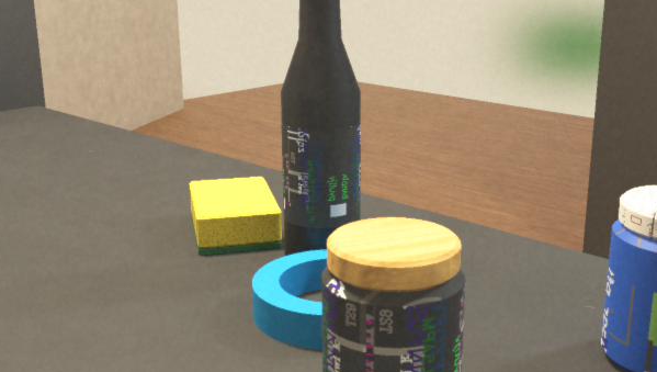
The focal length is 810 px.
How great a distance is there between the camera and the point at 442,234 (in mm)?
401

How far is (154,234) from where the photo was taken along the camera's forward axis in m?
0.716

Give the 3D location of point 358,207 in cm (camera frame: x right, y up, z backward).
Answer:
(2.3, -1.7, -62.3)

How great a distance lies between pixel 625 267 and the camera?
0.459m

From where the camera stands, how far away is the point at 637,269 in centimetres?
45.1

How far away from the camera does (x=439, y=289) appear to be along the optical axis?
1.238 feet

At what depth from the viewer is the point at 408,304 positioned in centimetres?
36.9

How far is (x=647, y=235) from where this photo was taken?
44.5cm

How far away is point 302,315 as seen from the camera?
507 mm

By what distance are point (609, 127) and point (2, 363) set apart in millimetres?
2429

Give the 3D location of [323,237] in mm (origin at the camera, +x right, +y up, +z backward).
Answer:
(-4, -39, -611)

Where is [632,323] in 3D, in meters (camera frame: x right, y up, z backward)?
(0.176, -0.079, -0.461)

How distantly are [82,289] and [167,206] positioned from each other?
0.193 metres

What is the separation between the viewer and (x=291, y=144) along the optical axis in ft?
1.967
